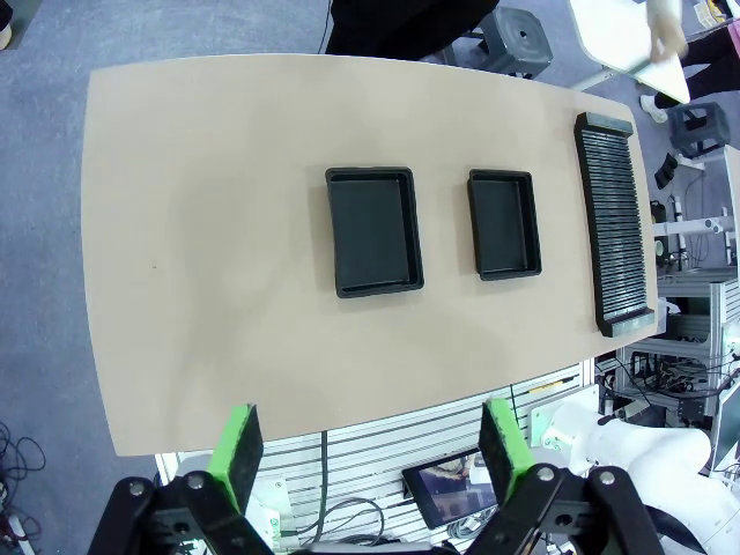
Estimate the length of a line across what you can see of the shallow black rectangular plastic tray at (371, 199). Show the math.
True size ≈ 18.8 cm
Edge pixels: (369, 168), (380, 293)
Apparent size = √((380 - 369)² + (293 - 168)²) = 125 px
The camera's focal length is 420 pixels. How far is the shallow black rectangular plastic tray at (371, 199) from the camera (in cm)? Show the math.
Depth = focal length × true size / apparent size = 420 × 18.8 / 125 = 63.2 cm
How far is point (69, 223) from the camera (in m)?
1.194
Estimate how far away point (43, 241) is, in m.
1.156
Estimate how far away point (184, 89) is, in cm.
54.0
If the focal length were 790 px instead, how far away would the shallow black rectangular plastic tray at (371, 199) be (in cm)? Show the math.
Depth = focal length × true size / apparent size = 790 × 18.8 / 125 = 118.8 cm
